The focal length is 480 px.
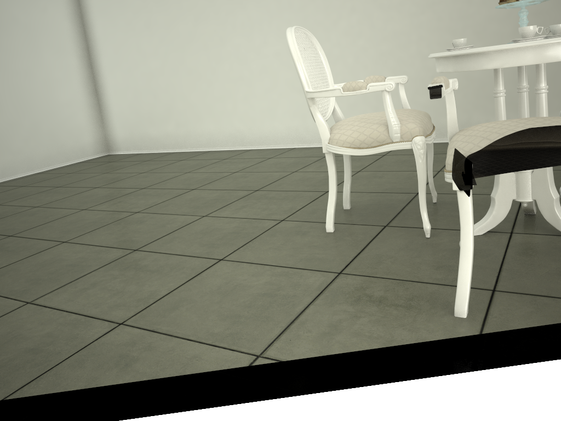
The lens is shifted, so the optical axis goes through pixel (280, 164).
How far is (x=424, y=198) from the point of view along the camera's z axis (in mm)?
2228

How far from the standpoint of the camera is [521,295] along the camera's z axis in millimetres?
1629

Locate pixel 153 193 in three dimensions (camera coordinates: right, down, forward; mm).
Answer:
(-1039, 238, 3964)

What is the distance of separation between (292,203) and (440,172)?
1.12 metres

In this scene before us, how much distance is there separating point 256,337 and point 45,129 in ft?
18.3

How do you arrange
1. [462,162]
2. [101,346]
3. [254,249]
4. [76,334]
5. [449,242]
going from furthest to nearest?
[254,249]
[449,242]
[76,334]
[101,346]
[462,162]

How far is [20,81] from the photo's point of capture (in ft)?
19.5

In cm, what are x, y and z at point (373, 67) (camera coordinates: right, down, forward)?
(91, -96, 476)

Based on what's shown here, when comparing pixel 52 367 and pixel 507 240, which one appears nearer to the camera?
pixel 52 367

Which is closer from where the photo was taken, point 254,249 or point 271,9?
point 254,249

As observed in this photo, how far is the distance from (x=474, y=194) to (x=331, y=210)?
3.03ft

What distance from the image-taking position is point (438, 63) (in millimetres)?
2076

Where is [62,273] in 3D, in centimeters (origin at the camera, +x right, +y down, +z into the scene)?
(-109, 54, 240)

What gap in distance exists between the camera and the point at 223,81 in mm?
5720

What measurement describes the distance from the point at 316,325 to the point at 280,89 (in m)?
3.99

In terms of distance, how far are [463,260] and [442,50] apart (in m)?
3.30

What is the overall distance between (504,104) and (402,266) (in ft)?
2.71

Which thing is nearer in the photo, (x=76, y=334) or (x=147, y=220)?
(x=76, y=334)

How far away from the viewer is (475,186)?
2.97 meters

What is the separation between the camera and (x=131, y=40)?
6.31 meters

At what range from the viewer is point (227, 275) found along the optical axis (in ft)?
6.93

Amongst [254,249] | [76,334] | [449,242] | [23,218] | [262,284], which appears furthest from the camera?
[23,218]

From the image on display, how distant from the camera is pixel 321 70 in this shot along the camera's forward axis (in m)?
2.69
